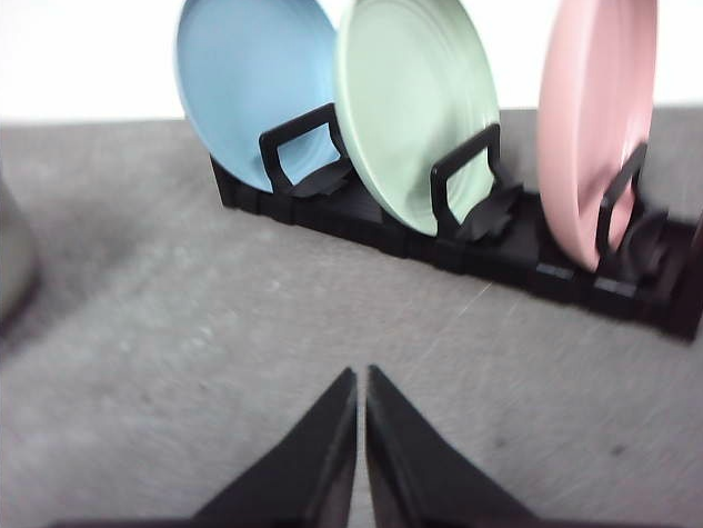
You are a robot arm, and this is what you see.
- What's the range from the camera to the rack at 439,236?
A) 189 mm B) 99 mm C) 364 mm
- C)
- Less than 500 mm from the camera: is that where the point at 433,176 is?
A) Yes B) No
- A)
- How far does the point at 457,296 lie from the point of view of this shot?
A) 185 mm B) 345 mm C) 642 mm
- B)
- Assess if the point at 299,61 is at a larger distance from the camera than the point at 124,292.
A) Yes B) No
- A)
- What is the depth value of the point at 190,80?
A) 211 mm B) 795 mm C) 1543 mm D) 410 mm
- D)
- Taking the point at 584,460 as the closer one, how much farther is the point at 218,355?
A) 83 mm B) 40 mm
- A)
